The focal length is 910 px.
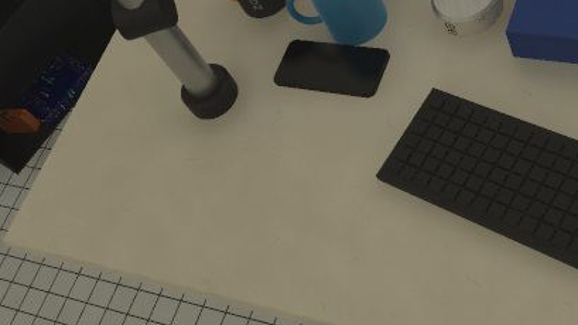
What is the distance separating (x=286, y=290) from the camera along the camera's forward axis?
3.373ft

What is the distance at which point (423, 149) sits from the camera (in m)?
1.030

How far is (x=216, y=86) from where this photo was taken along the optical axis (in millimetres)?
1174

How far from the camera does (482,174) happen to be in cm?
98.5

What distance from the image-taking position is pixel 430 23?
113.8 cm

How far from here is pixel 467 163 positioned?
0.999 metres

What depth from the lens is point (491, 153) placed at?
3.261ft

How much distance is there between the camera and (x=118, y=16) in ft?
3.430

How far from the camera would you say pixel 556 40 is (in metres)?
1.002
